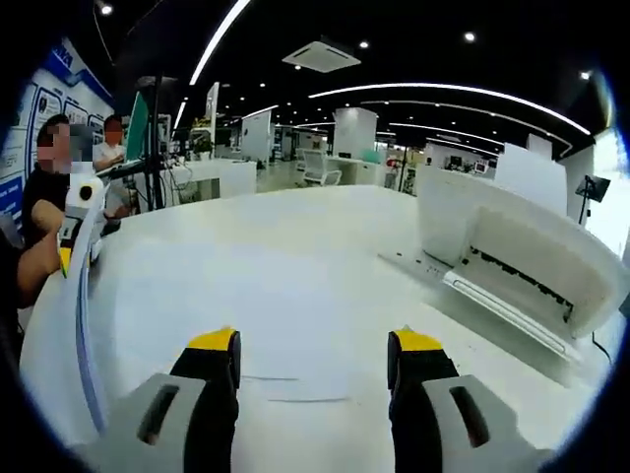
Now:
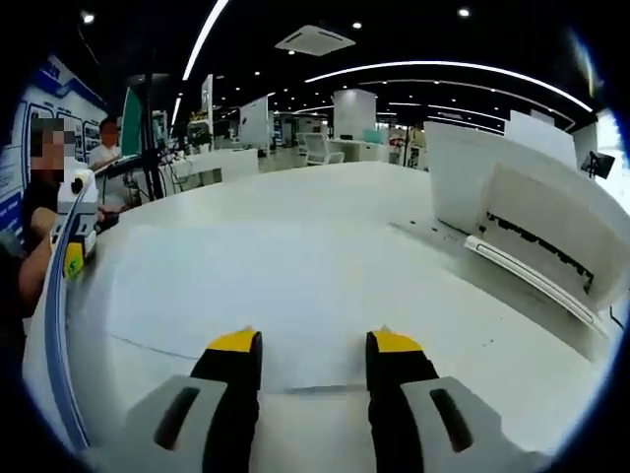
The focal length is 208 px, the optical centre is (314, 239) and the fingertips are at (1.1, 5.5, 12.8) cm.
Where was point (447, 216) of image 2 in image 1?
[432, 248]
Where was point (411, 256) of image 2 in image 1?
[394, 288]
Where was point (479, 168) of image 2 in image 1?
[464, 209]
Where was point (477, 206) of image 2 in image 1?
[461, 242]
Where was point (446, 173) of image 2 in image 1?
[433, 212]
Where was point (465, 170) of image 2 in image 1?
[451, 210]
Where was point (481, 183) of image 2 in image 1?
[465, 223]
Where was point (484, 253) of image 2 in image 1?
[461, 289]
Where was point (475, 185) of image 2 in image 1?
[460, 224]
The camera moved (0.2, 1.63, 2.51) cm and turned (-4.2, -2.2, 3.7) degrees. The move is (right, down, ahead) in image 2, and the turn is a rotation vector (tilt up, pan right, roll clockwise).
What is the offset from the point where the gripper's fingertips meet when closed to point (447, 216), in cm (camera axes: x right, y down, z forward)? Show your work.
Match in image 1: (432, 248)
Lens distortion: too large to triangulate
Depth by eye ≈ 26.4 cm
Right of the camera ≈ 20.0 cm
Down from the camera ≈ -3.5 cm
From the fingertips = (right, down, depth) − fingertips = (20.0, -3.5, 26.4) − (1.1, 5.5, 12.8) = (18.9, -9.0, 13.6) cm
Between the fingers? no
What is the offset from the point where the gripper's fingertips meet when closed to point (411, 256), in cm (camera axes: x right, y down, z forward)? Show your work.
Match in image 1: (394, 288)
Lens distortion: too large to triangulate
Depth by eye ≈ 20.3 cm
Right of the camera ≈ 10.4 cm
Down from the camera ≈ 1.8 cm
From the fingertips = (right, down, depth) − fingertips = (10.4, 1.8, 20.3) − (1.1, 5.5, 12.8) = (9.3, -3.7, 7.5) cm
Between the fingers? no
